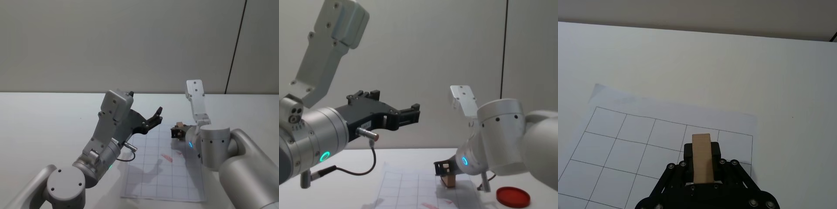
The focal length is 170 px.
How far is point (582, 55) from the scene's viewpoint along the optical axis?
10.22 inches

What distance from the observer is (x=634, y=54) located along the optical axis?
0.257 metres

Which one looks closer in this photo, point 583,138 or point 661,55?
point 583,138

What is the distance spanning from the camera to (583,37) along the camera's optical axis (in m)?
0.278

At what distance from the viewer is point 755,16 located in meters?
0.259

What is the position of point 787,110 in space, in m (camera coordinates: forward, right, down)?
(0.211, 0.112, 0.007)

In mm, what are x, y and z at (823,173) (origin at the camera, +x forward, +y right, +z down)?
(179, 134, 73)

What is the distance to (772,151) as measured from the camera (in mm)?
191

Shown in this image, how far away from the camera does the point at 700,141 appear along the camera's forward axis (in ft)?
0.551

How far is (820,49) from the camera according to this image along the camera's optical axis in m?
0.249

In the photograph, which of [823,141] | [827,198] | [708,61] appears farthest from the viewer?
[708,61]

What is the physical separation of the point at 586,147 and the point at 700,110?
0.457 feet

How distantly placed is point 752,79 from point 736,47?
6.0 cm

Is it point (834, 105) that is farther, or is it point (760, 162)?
point (834, 105)

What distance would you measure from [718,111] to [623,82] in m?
0.136

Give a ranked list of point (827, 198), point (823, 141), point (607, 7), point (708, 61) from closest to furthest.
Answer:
point (827, 198) → point (823, 141) → point (708, 61) → point (607, 7)

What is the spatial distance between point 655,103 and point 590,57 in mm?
133

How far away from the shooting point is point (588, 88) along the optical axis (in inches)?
9.15

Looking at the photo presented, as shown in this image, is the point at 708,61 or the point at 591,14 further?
the point at 591,14

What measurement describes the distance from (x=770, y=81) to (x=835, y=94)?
0.267 ft

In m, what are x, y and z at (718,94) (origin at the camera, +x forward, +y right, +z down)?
(0.224, 0.030, -0.014)

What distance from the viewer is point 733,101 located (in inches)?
8.60

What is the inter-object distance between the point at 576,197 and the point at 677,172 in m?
0.118
